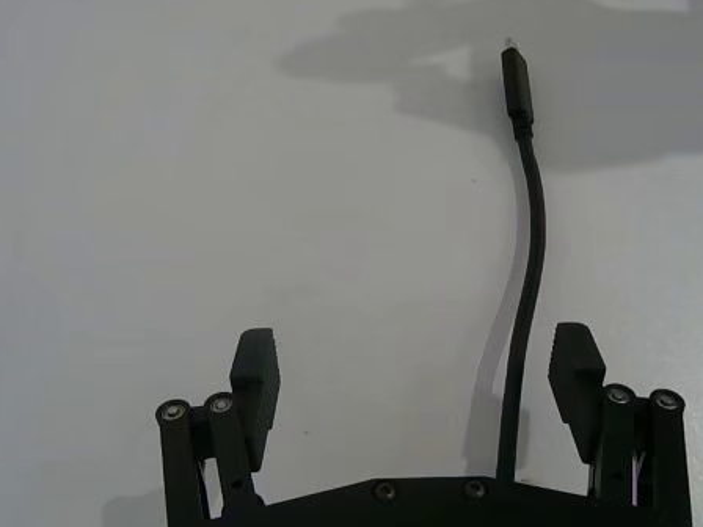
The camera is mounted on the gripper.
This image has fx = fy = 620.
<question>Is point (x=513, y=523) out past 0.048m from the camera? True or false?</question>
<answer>True</answer>
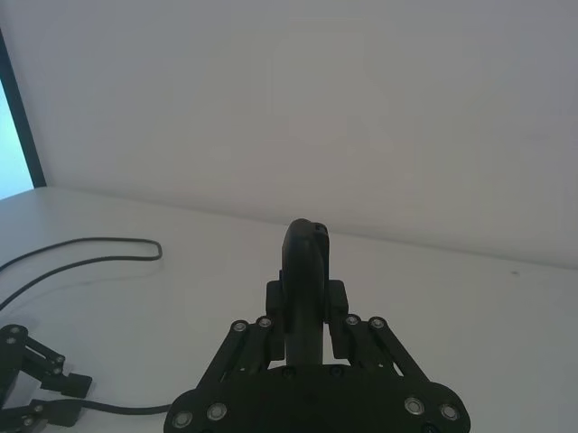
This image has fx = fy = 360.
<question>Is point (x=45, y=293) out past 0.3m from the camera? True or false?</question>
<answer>True</answer>
